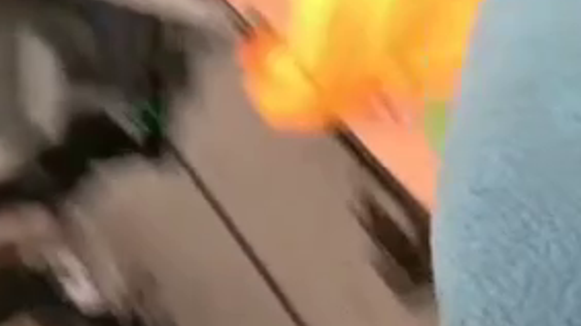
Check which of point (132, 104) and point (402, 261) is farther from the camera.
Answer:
Point (132, 104)
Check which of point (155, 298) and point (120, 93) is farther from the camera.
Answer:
Point (155, 298)
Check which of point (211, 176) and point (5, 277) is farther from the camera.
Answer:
Point (5, 277)
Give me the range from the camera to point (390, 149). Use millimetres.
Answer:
Approx. 498 mm
